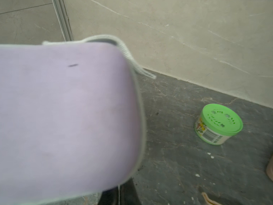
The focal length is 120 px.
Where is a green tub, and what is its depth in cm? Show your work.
Pixel: (219, 124)
Edge pixels: (209, 143), (228, 107)
Apparent size = √((228 − 209)² + (143 − 107)²) = 41 px
Actual size ≈ 8.1 cm
Depth = focal length × actual size ÷ apparent size = 120 × 8.1 ÷ 41 = 23.7 cm
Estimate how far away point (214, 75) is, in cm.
36.0
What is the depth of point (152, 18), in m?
0.375
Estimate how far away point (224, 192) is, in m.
0.202
